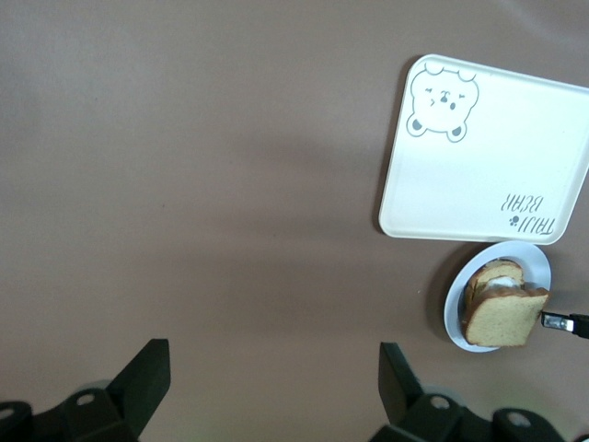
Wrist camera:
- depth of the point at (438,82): 51 cm
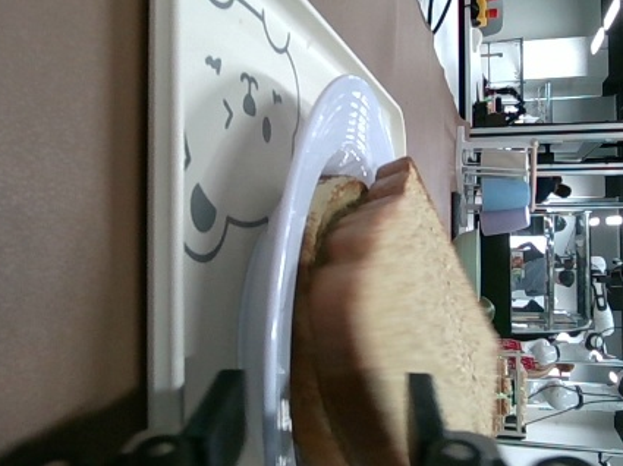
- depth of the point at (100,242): 15 cm
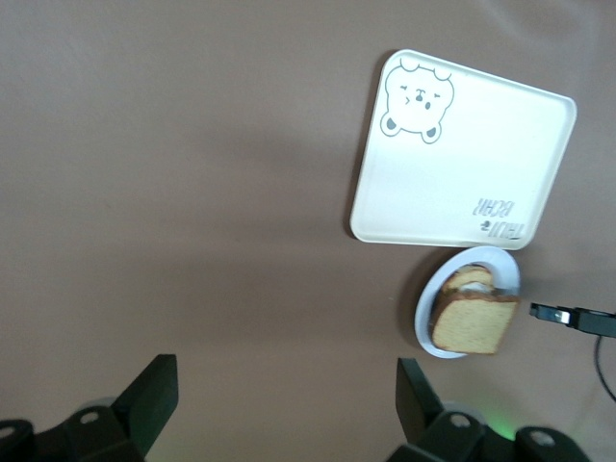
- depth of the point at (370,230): 56 cm
